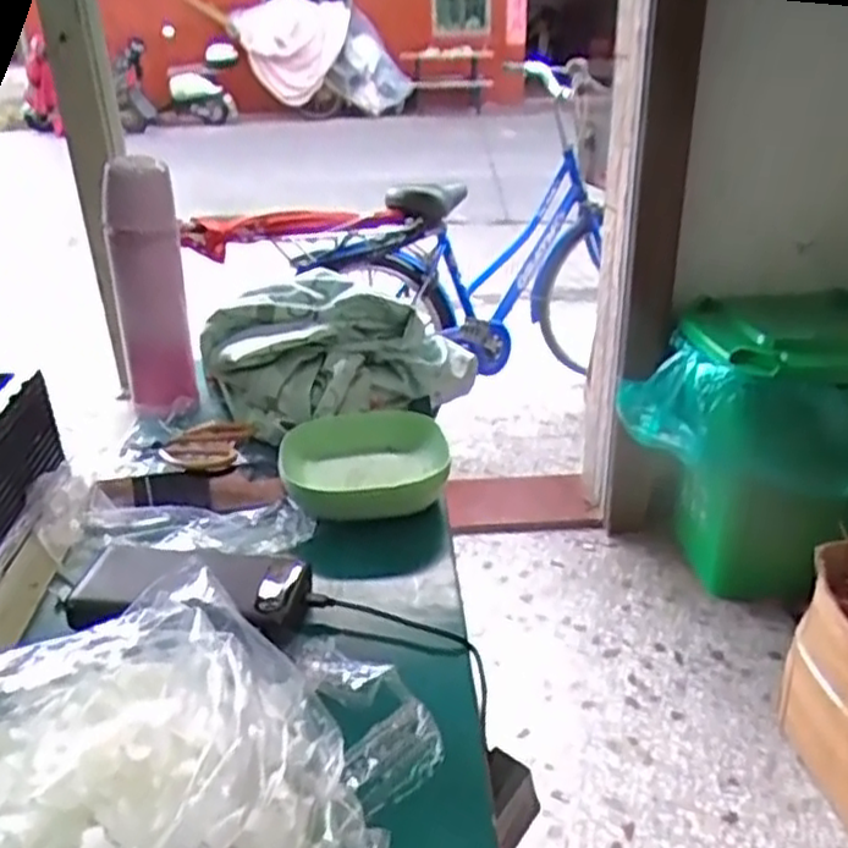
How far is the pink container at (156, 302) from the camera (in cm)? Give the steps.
Edges: (128, 155), (169, 417)
Real size ≈ 25.2 cm
Apparent size = √((169 − 128)² + (417 − 155)²) = 265 px
Focal length ≈ 820 px
Depth = focal length × real size / apparent size = 820 × 25.2 / 265 = 78.0 cm
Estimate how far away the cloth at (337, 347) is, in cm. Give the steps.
Edges: (209, 390), (452, 342)
Real size ≈ 25.6 cm
Apparent size = √((452 − 209)² + (390 − 342)²) = 248 px
Depth = focal length × real size / apparent size = 820 × 25.6 / 248 = 84.6 cm
